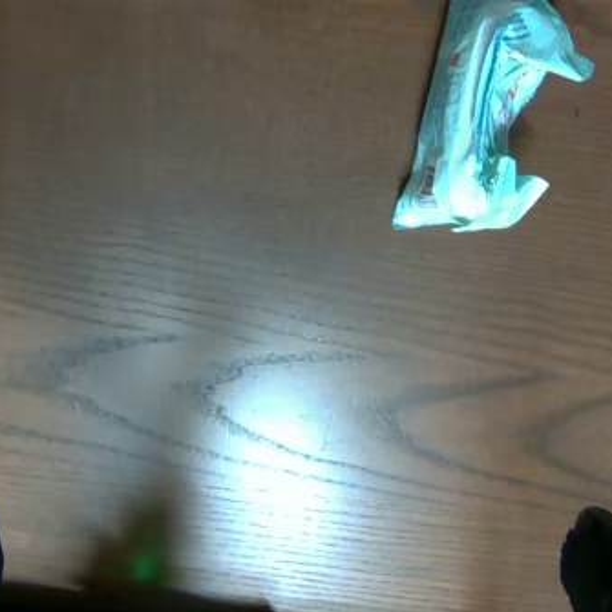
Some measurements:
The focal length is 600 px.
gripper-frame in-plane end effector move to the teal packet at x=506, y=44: Right 95mm, up 71mm
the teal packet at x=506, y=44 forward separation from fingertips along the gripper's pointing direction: 204mm
